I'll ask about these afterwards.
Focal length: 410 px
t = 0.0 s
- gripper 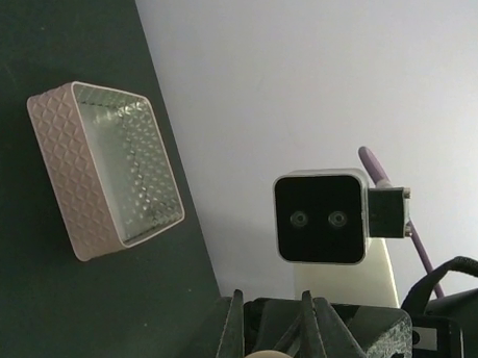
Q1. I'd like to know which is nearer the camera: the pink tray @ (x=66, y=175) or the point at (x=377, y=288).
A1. the point at (x=377, y=288)

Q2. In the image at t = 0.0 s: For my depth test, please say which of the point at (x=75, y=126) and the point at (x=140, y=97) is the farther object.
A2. the point at (x=140, y=97)

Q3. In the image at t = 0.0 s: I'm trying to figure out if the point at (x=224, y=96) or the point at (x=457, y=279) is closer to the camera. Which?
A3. the point at (x=457, y=279)

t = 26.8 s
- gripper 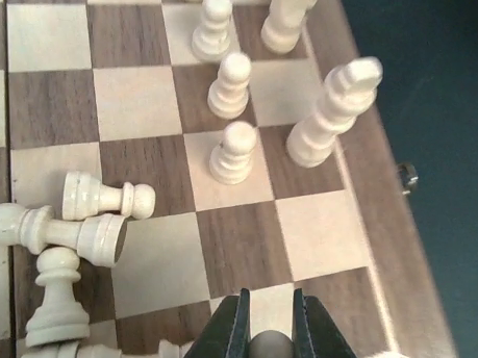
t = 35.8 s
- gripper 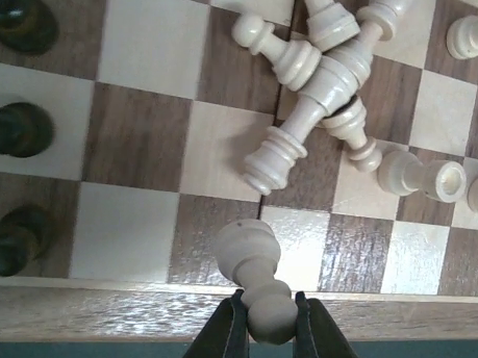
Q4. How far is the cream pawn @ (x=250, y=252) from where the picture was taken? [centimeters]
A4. 9.4 centimetres

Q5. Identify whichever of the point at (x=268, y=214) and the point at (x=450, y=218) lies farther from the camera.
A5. the point at (x=450, y=218)

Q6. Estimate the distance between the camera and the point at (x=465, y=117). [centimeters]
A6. 16.4 centimetres

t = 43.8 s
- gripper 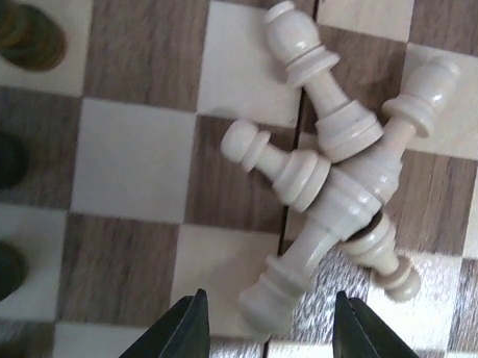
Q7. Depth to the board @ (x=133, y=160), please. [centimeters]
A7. 11.2 centimetres

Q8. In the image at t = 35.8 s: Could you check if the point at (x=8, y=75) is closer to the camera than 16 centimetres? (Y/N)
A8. Y

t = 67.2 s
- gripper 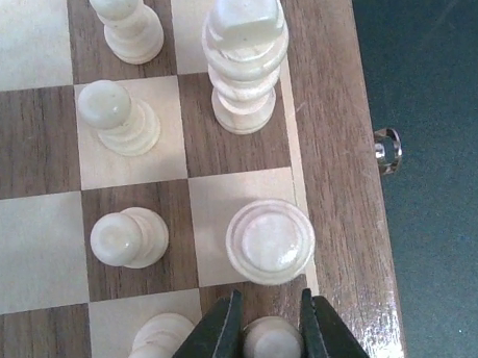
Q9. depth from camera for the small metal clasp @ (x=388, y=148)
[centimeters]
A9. 12.5 centimetres

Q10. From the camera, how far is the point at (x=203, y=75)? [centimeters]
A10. 12.1 centimetres

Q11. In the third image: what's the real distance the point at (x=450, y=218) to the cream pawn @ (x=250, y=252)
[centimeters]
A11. 11.6 centimetres

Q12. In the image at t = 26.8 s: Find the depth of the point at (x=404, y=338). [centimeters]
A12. 14.3 centimetres

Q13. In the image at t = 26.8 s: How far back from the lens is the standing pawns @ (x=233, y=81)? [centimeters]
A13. 14.1 centimetres

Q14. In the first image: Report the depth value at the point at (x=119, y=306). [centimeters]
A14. 45.2 centimetres

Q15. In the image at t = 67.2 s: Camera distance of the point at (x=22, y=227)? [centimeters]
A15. 11.5 centimetres

